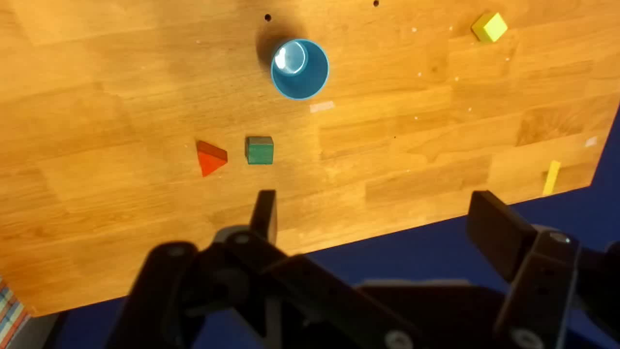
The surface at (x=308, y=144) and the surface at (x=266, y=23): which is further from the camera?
The surface at (x=308, y=144).

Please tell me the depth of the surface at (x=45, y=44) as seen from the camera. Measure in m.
Approx. 0.452 m.

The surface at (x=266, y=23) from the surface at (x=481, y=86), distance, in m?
Approx. 0.376 m.

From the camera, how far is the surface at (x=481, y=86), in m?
Approx. 0.608 m.

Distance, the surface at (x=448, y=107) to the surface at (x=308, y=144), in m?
Approx. 0.251 m.

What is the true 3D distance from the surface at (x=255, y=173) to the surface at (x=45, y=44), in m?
Approx. 0.326 m.

